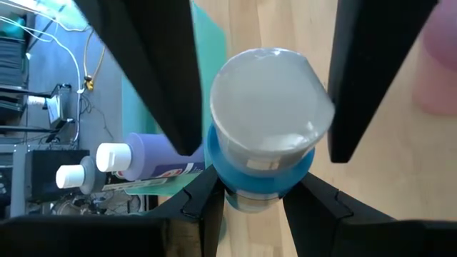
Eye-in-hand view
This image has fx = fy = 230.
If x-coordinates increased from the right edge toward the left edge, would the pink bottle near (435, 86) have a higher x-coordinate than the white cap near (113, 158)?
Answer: no
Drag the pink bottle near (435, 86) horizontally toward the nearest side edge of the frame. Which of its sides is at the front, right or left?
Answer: right
